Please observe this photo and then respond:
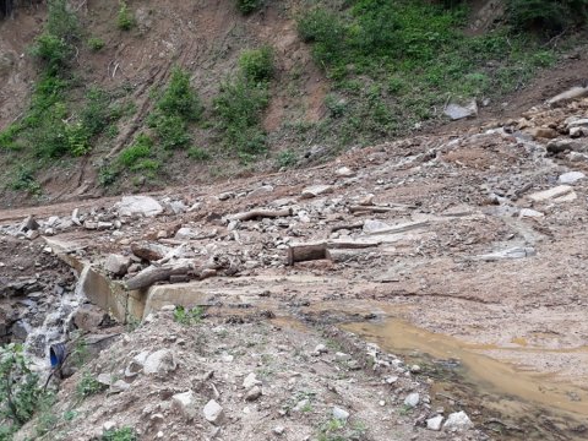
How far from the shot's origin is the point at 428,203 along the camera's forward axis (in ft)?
29.0

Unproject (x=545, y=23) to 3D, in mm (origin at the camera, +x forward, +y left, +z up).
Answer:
(13450, -4761, 3728)

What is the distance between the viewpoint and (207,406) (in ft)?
13.4

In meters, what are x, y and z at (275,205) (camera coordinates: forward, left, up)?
(9.82, 0.27, 0.22)

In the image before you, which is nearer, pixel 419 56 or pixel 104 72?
pixel 419 56

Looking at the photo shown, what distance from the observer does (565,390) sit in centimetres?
461

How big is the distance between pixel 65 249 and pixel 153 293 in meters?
2.93

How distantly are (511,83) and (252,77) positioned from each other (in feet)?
16.3

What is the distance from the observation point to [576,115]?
11.2 metres

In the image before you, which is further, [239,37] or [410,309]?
[239,37]

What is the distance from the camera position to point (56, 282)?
30.8 feet

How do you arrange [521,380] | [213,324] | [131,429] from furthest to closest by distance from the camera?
[213,324], [521,380], [131,429]

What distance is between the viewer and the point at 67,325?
8.91 m

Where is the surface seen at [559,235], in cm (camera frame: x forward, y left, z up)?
(746, -278, -16)

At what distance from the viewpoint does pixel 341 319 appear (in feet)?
18.7

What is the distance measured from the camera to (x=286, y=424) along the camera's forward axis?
12.9 feet

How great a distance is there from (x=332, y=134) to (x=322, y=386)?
8669mm

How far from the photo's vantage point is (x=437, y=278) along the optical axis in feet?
21.7

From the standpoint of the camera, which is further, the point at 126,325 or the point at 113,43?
the point at 113,43

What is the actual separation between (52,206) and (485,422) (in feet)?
33.8

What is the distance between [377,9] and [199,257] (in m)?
8.69

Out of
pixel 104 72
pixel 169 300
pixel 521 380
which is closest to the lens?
pixel 521 380

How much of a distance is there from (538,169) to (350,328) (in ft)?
17.0
